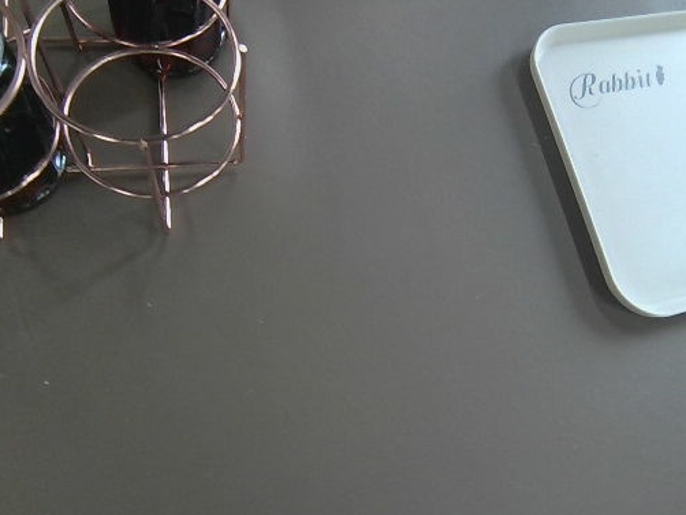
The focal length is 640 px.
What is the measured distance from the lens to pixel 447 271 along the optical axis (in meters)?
0.397

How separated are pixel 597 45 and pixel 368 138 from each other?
202mm

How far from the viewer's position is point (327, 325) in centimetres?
37.3

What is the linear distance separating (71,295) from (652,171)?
1.279ft

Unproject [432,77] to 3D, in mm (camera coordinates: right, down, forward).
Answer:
(62, -125, 438)

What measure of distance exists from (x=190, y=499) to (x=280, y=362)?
8.4 cm

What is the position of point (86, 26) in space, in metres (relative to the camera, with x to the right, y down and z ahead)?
(-0.156, -0.141, 0.398)

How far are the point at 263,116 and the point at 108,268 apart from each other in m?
0.132

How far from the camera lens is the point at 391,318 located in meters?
0.381

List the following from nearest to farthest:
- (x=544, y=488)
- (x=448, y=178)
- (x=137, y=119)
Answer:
(x=544, y=488) → (x=137, y=119) → (x=448, y=178)

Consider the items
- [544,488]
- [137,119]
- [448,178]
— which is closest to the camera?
[544,488]

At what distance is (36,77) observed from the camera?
0.994 ft

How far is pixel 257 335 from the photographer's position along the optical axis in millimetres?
365

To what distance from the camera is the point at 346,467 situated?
351 mm

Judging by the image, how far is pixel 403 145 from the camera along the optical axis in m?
0.419

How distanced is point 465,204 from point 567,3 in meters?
0.196

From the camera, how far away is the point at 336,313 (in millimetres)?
377

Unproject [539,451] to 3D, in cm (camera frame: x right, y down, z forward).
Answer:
(11.7, 11.6, 37.2)

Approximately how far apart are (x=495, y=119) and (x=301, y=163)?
0.463ft

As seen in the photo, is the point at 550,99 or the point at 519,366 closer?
the point at 519,366

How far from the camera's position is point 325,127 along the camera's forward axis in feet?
1.353

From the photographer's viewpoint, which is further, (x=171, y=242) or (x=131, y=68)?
(x=131, y=68)
